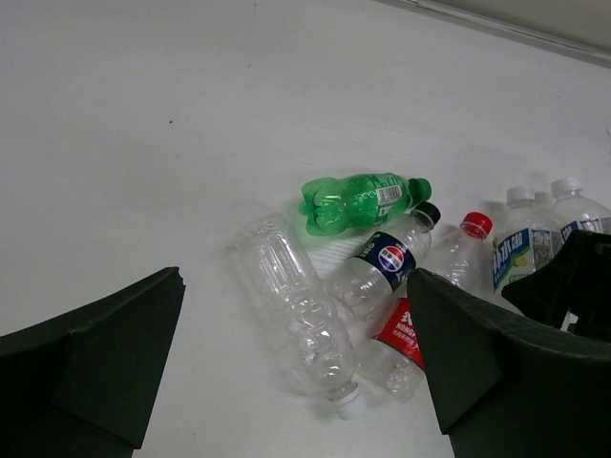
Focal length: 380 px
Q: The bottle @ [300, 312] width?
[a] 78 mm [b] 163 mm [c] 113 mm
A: a
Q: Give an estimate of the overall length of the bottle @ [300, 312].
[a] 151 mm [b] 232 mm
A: b
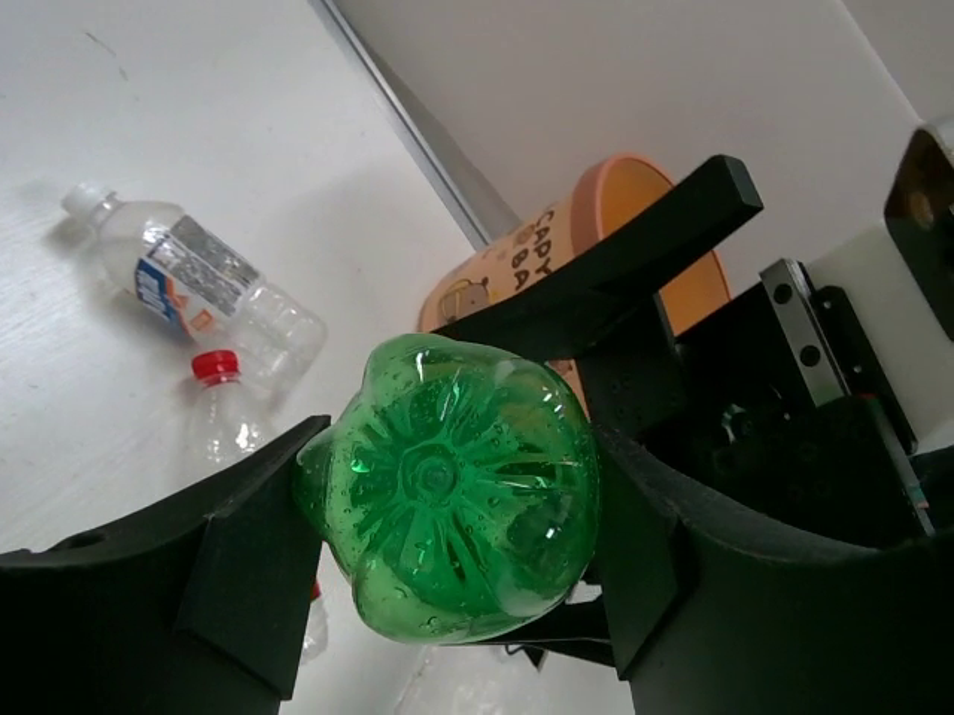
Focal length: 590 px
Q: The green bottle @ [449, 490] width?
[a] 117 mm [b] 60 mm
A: b
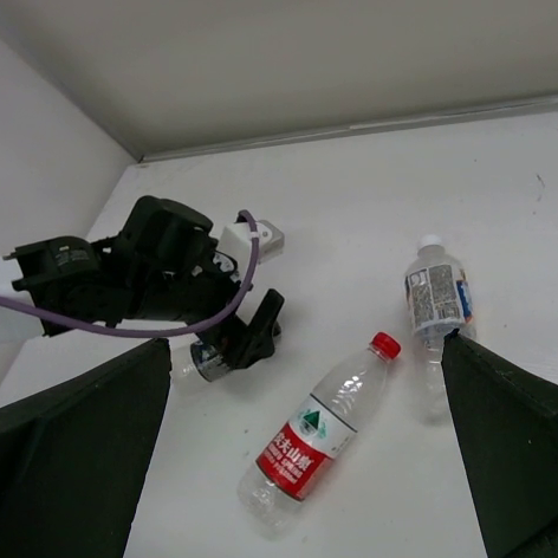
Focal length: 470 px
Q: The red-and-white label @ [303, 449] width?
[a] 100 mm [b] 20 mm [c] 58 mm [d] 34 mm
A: c
